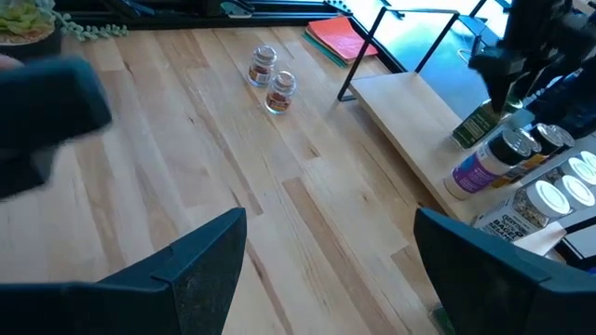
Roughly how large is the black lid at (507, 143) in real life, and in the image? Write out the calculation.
Actual size ≈ 4.3 cm
Opposite edges: (500, 134), (520, 161)
Size in the image = √((520 − 500)² + (161 − 134)²) = 34 px
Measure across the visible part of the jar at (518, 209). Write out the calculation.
Actual size ≈ 4.8 cm
Opposite edges: (511, 196), (531, 232)
Size in the image = √((531 − 511)² + (232 − 196)²) = 41 px
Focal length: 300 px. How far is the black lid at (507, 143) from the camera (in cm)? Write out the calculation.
Depth = focal length × actual size ÷ size in the image = 300 × 4.3 ÷ 34 = 37.9 cm
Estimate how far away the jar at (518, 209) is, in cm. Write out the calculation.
Depth = focal length × actual size ÷ size in the image = 300 × 4.8 ÷ 41 = 35.1 cm
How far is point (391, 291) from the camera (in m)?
0.38
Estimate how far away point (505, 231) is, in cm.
38.6
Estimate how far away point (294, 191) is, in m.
0.42
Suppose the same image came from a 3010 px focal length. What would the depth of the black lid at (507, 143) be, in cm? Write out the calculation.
Depth = focal length × actual size ÷ size in the image = 3010 × 4.3 ÷ 34 = 380.7 cm
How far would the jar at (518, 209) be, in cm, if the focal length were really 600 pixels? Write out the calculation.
Depth = focal length × actual size ÷ size in the image = 600 × 4.8 ÷ 41 = 70.2 cm
